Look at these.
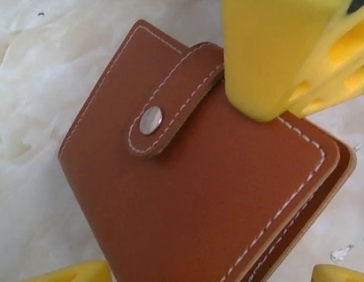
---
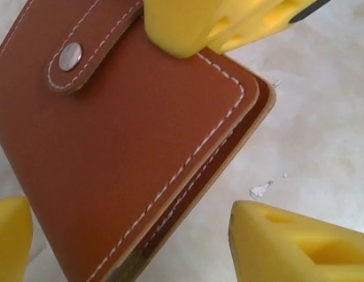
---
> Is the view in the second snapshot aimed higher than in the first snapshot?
no
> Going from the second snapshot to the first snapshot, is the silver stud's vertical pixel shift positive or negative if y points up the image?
negative
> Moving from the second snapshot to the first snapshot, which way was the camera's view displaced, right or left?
left
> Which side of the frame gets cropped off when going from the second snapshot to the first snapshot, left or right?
right
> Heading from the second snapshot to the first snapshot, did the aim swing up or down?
up
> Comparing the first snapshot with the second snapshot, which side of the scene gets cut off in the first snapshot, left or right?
right
